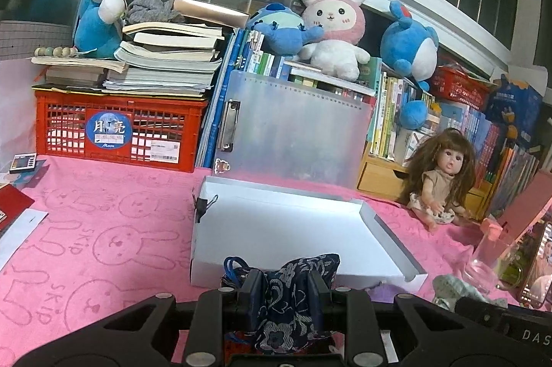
Prompt: If the translucent clip folder and the dark blue floral cloth pouch were towed in a line straight toward the camera, would the translucent clip folder be in front?
Response: no

Prompt: Suppose the dark blue floral cloth pouch were placed in the translucent clip folder's spot. Would it appear larger in the camera image than it does now?
Response: no

Prompt: If a loop walks image rows from top to bottom, which of the dark blue floral cloth pouch or the translucent clip folder does it hit first?
Response: the translucent clip folder

Prompt: If pixels are streamed from the bottom row upward, does the translucent clip folder arrive before the dark blue floral cloth pouch?
Response: no

